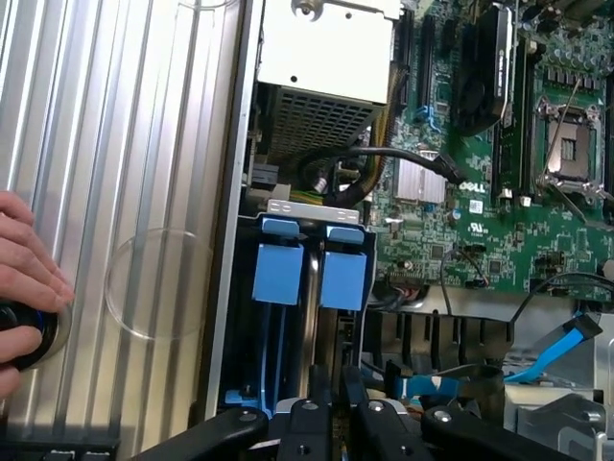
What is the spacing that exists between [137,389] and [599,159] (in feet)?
1.586

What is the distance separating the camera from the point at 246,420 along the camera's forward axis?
0.100 metres

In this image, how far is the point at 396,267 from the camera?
331 mm

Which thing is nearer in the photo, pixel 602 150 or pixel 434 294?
pixel 434 294

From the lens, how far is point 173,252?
12.71 inches

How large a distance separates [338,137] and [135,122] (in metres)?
0.199

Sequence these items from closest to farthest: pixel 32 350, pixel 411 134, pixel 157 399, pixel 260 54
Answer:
pixel 260 54, pixel 32 350, pixel 157 399, pixel 411 134

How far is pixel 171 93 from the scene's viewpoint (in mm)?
334

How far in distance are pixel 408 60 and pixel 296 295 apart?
0.866 feet

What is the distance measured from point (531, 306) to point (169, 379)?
0.343m

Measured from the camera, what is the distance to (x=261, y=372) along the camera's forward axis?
194mm

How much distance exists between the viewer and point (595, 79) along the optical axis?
381 mm

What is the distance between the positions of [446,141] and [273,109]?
8.33 inches

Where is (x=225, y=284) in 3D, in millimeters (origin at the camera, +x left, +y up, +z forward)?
(33, -21, 157)

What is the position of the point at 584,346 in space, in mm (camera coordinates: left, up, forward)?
(-203, -81, 272)

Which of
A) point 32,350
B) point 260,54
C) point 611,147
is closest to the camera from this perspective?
point 260,54

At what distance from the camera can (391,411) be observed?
105 millimetres

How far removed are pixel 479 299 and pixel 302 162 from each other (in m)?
0.222

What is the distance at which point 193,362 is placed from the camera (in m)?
0.318

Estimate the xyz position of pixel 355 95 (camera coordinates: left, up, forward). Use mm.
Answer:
(-23, 66, 178)

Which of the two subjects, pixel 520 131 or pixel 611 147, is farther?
pixel 611 147

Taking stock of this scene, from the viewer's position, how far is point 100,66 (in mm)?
325
